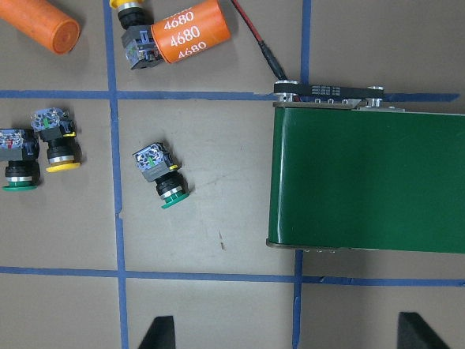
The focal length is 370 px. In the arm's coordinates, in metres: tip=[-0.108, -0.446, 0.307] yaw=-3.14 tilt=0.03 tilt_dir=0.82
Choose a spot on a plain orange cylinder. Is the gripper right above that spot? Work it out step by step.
Plain orange cylinder: pixel (34, 17)
Spot straight below the gripper: (272, 212)
Offset right in the picture ~ -0.264 m
Offset up in the picture ~ 0.219 m
Picture right, in the arm's axes = (cos(yaw), sin(yaw)) = (cos(-3.14), sin(-3.14)) = (-1.000, -0.002)
Picture up, in the arm's axes = (-sin(yaw), cos(yaw)) = (0.002, -1.000)
Move = offset right * picture right + offset up * picture up = -0.264 * (-1.000, -0.002) + 0.219 * (0.002, -1.000) = (0.264, -0.218) m
Target = tip + move = (-0.108, -0.446) + (0.264, -0.218) = (0.156, -0.664) m
Distance to move = sqrt(0.264**2 + (-0.218)**2) = 0.342 m
Lined up (within 0.02 m)? 0.342 >= 0.02, so no
